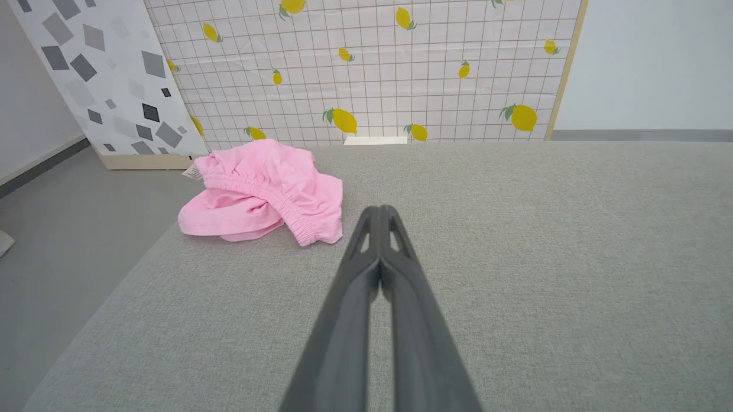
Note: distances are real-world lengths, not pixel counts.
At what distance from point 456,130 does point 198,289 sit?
2.939 ft

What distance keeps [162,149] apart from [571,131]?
165.1 centimetres

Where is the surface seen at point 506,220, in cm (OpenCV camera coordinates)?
(15.1, 1.5, 31.1)

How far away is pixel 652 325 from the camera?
0.708 feet

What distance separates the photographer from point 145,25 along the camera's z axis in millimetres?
870

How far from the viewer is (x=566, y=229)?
0.295 m

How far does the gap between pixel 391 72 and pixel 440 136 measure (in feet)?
0.899

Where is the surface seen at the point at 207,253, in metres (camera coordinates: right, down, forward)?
(-0.182, 0.054, 0.332)

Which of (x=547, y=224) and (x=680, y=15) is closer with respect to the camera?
(x=547, y=224)

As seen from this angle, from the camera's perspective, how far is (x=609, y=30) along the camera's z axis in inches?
34.46

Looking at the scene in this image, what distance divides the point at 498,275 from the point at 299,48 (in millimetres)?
878

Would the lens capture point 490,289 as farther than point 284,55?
No

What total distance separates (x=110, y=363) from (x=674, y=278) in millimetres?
499

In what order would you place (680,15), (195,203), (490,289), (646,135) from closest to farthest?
(490,289) → (195,203) → (680,15) → (646,135)

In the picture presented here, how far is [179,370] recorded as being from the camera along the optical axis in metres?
0.234

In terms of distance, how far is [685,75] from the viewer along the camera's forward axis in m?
0.919

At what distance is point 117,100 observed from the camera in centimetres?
105.4

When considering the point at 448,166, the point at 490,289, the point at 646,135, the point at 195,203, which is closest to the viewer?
the point at 490,289

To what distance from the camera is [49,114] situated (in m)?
1.371

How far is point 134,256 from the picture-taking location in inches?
34.98

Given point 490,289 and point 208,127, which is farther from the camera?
point 208,127

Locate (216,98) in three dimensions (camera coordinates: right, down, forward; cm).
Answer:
(-53.1, -38.3, 100.5)

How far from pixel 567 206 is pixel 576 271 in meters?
0.096
